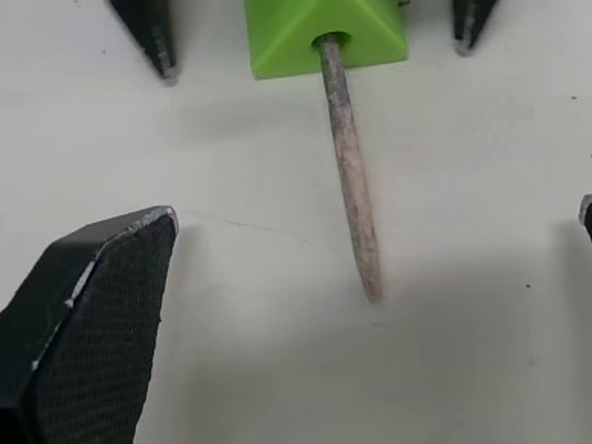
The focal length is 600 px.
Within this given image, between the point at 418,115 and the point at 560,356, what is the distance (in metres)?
0.05

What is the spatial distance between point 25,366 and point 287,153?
2.66 inches

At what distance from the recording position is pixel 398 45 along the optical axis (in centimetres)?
11.4

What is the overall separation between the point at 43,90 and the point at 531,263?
0.338ft

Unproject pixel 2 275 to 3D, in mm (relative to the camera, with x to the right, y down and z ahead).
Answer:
(-56, 10, 117)

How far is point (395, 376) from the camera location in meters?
0.11

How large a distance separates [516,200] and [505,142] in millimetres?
12

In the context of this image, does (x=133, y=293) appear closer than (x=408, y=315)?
Yes

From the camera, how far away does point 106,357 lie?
0.07m

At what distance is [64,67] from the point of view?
0.12 metres

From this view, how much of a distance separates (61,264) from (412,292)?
6.2 cm

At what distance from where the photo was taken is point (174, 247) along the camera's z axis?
0.376 ft

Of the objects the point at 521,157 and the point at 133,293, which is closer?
the point at 133,293

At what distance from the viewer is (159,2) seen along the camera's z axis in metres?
0.11

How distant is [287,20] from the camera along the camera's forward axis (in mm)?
104

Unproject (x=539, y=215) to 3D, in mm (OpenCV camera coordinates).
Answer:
(46, -1, 112)

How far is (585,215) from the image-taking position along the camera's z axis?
0.331 ft

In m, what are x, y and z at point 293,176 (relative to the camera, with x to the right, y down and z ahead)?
(0.000, -0.009, 0.116)

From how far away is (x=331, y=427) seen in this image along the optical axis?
0.11m
